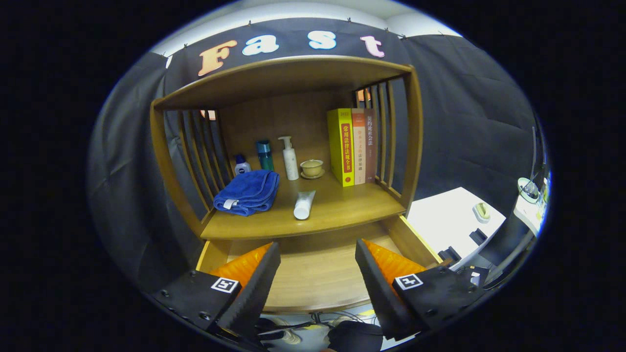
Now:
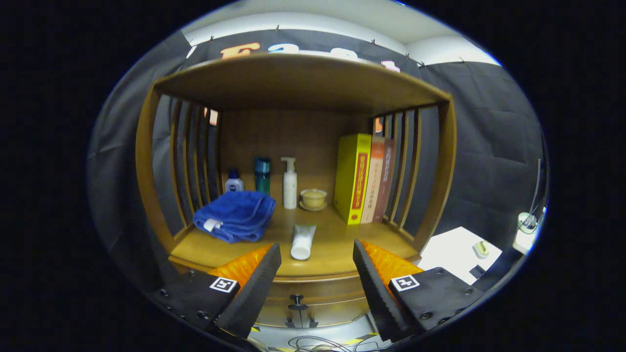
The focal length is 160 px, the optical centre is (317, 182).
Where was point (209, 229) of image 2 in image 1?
[228, 207]
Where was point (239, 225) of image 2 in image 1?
[251, 199]
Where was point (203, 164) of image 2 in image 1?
[212, 155]
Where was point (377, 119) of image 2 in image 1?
[358, 92]
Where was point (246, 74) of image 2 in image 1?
[231, 79]
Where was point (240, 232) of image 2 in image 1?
[254, 205]
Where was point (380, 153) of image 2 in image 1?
[361, 121]
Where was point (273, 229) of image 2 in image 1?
[280, 197]
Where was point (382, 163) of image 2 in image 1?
[365, 129]
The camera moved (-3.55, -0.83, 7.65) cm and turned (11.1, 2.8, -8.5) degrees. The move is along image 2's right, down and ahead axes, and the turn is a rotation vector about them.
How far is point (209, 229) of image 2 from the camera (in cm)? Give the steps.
In image 1: (228, 207)
Lens distortion: too large to triangulate
Estimated depth ~ 27.2 cm
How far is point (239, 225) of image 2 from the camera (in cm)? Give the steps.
In image 1: (251, 199)
Lens distortion: too large to triangulate
Estimated depth ~ 29.9 cm
